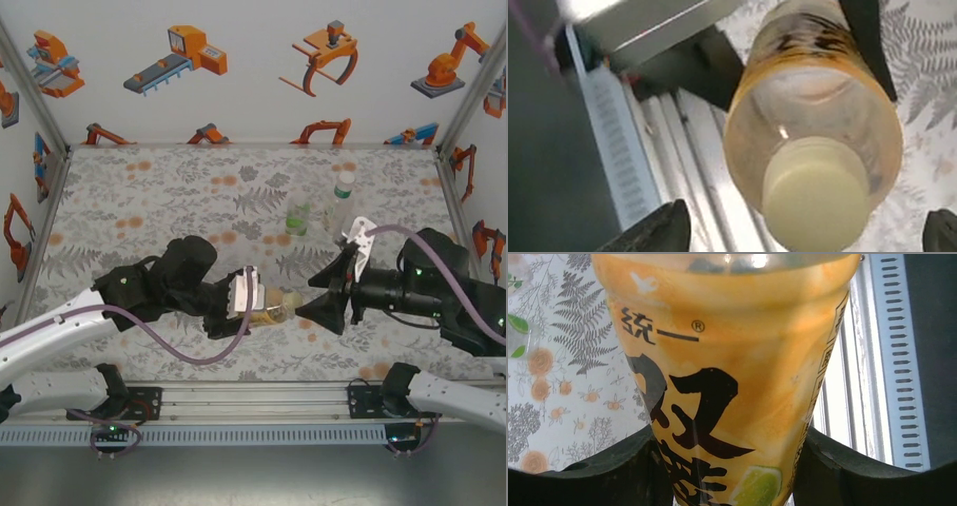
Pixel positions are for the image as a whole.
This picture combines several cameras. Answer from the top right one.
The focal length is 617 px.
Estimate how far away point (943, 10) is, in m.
0.551
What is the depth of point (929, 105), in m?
0.520
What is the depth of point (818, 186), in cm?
16.6
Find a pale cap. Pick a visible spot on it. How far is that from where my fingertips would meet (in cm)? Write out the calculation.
Where the fingertips would meet: pixel (805, 219), depth ≈ 14.9 cm
Pale cap: pixel (815, 195), depth ≈ 16.6 cm
Forward = object depth − fingertip depth = 16.6 − 14.9 = 1.7 cm
Right of the fingertips ≈ 0.2 cm
Down from the fingertips ≈ -0.4 cm
Straight-line distance = √(forward² + right² + down²) = √(1.7² + 0.2² + (-0.4)²) = 1.8 cm
